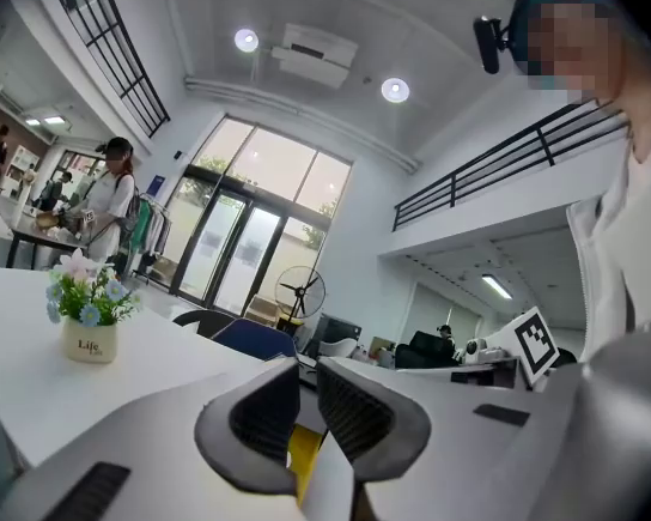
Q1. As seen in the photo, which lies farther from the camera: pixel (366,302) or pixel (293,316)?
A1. pixel (366,302)

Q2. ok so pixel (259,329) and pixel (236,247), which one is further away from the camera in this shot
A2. pixel (236,247)

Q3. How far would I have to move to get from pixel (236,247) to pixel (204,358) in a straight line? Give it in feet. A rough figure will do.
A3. 11

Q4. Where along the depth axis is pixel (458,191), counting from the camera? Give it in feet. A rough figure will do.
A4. 8

